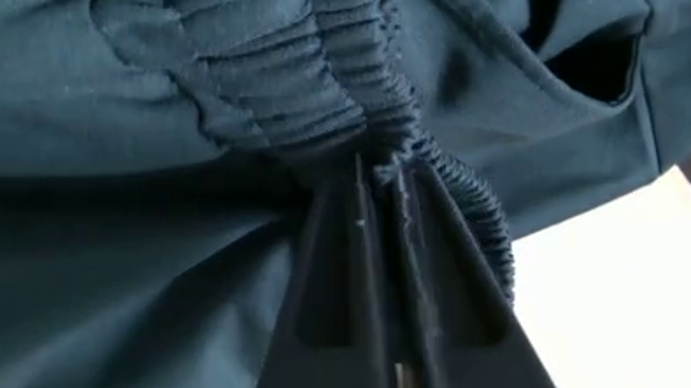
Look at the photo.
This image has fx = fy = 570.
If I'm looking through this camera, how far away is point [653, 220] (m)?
roughly 1.44 meters
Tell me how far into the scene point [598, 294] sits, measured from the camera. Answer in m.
roughly 1.34 meters
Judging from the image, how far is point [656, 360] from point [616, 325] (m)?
roughly 0.12 meters
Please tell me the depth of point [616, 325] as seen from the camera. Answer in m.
roughly 1.32 meters
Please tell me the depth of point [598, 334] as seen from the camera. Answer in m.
roughly 1.31 meters
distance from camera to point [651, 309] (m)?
roughly 1.35 meters
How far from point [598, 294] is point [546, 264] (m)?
roughly 0.14 meters
